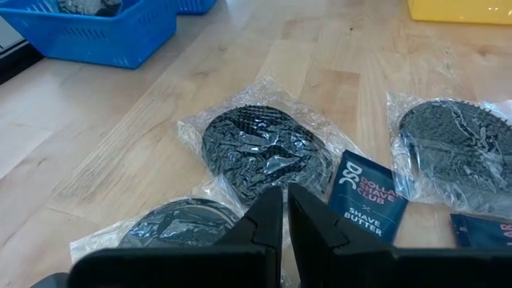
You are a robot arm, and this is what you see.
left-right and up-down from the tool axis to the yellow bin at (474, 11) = Right: 22.2 cm; up: 9.8 cm
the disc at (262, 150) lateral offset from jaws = Left: 0.8 cm
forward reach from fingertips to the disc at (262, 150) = 7.0 cm
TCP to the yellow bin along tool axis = 21.4 cm
